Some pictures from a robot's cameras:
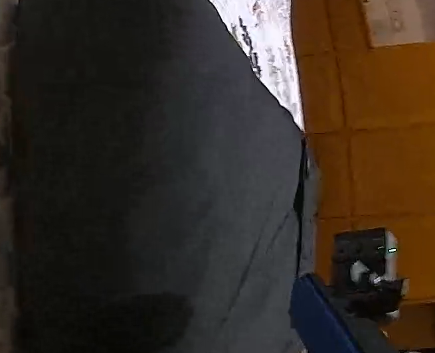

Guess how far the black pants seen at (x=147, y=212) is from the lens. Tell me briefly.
Maybe 13.1 centimeters.
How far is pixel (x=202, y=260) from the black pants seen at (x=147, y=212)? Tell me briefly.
It's about 2.7 centimeters.
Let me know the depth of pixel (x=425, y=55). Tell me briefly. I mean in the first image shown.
Pixel (x=425, y=55) sits about 167.9 centimeters away.
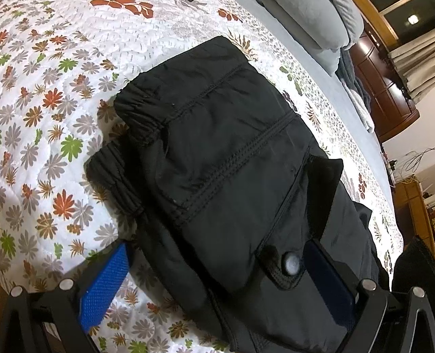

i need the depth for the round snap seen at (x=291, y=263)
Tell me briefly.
The depth is 12.4 centimeters.
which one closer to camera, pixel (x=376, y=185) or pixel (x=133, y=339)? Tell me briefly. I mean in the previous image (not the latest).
Looks like pixel (x=133, y=339).
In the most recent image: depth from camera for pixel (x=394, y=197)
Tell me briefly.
Pixel (x=394, y=197) sits about 182.3 centimeters away.
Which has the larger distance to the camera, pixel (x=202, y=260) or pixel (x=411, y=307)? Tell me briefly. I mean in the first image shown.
Pixel (x=411, y=307) is further away.
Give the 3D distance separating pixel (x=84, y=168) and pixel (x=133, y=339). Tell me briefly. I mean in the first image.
About 5.8 centimeters apart.
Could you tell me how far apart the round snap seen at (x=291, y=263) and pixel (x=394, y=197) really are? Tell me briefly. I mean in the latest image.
~267.9 centimeters
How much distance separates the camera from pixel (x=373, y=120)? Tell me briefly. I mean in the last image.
Its depth is about 153.4 centimeters.
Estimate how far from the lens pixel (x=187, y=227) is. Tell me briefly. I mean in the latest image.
Close to 8.8 centimeters.
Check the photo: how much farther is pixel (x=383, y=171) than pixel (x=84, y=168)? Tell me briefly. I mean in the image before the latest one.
156.1 centimeters, approximately.
